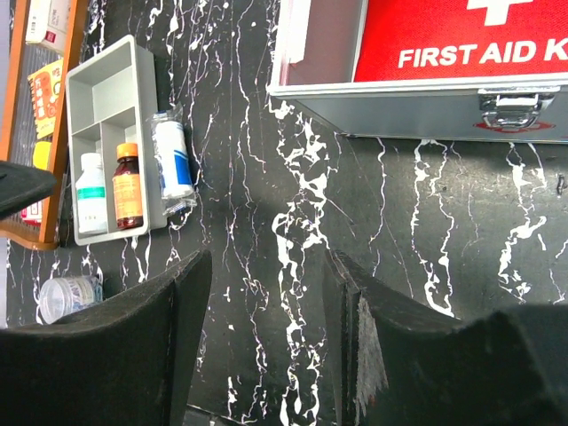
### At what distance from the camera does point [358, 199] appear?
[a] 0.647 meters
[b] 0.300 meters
b

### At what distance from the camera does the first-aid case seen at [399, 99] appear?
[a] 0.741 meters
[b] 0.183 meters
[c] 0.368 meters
b

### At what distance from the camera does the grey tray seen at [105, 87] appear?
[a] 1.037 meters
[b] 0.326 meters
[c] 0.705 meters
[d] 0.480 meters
d

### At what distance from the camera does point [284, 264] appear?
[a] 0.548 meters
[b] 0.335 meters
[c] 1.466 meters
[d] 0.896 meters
b

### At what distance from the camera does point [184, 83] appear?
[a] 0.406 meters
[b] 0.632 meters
a

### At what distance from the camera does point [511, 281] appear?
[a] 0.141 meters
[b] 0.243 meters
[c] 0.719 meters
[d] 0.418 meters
b

